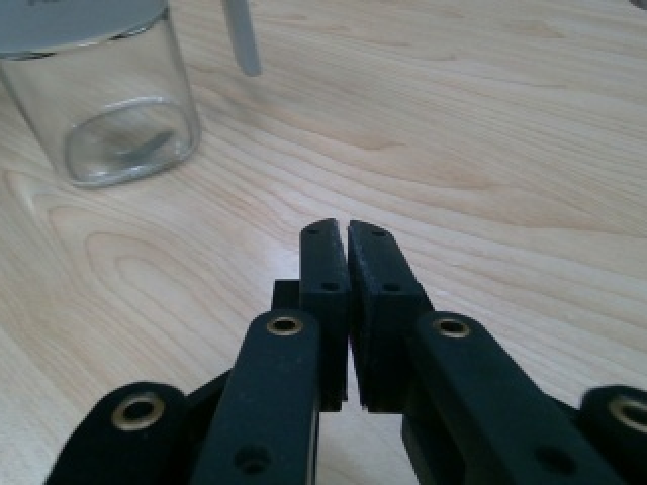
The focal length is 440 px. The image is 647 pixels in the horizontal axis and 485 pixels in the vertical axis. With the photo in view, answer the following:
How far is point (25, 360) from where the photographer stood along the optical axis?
14.8cm

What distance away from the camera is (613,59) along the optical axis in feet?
0.887

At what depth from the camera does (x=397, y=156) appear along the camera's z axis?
0.707 feet

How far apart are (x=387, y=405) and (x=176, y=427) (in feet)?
0.133

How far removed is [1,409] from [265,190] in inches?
5.09

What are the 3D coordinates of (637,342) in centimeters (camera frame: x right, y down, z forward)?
(10.5, 3.4, 15.0)

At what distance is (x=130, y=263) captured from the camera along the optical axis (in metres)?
0.176

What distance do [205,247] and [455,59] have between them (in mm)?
200

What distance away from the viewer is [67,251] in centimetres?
18.1

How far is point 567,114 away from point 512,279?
12.0cm

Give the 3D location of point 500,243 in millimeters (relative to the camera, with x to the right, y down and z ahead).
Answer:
(71, 0, 179)

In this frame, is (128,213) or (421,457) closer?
(421,457)

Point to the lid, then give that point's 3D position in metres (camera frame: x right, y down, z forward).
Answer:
(241, 35), at (-0.042, -0.105, 0.219)

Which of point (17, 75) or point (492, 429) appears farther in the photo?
point (17, 75)

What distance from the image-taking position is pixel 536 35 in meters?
0.293

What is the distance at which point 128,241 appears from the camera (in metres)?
0.183

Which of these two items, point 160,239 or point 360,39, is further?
point 360,39

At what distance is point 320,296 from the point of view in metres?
0.077
